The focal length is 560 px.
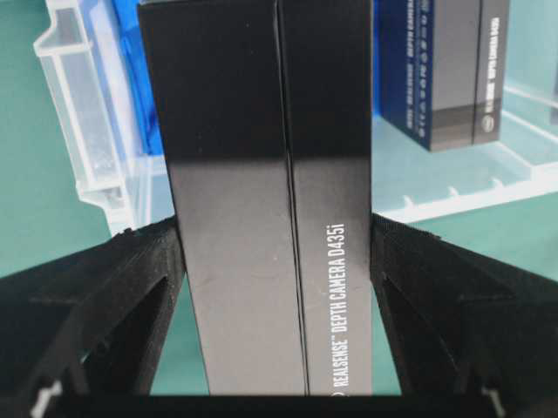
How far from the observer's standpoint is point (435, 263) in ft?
0.370

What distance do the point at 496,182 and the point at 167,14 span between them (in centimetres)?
28.1

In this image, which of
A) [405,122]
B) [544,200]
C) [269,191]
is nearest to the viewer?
[269,191]

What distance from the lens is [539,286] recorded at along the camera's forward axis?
0.099 metres

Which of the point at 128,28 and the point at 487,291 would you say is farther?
the point at 128,28

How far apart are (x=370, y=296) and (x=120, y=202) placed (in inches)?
6.78

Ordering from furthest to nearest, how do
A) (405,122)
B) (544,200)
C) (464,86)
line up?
(544,200) > (405,122) > (464,86)

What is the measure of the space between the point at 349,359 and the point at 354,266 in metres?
0.033

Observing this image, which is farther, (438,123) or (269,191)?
(438,123)

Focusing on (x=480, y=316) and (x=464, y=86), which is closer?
(x=480, y=316)

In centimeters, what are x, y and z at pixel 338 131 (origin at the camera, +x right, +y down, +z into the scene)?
(1.7, -1.8, 14.0)

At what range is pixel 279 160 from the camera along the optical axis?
5.61 inches

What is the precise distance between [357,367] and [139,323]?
0.072 m

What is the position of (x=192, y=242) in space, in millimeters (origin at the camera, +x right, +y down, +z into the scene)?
(-22, 10, 152)

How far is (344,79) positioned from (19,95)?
335mm

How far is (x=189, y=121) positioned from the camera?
13.7 cm

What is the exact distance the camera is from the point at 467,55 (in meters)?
0.347

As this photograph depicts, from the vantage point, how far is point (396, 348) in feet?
0.439

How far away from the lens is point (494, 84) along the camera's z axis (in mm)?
356

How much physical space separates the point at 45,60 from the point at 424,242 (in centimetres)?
20.6

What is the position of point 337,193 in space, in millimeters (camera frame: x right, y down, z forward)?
(18, -3, 147)

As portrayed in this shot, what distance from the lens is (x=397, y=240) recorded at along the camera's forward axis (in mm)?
131

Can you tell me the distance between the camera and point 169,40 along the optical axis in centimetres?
12.8
